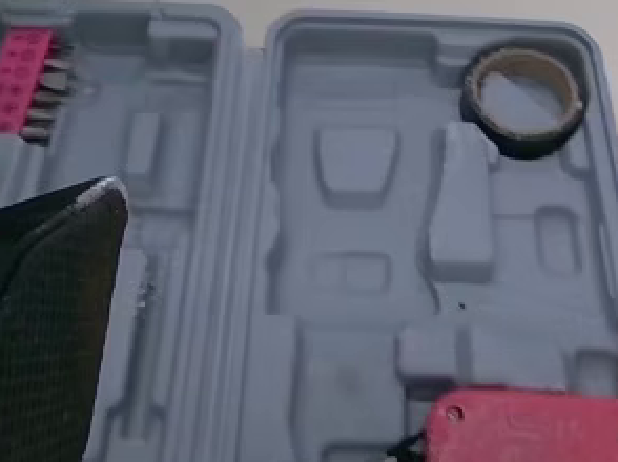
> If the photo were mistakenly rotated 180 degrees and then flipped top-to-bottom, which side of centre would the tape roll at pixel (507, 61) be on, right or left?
Left
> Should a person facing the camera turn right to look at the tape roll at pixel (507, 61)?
No
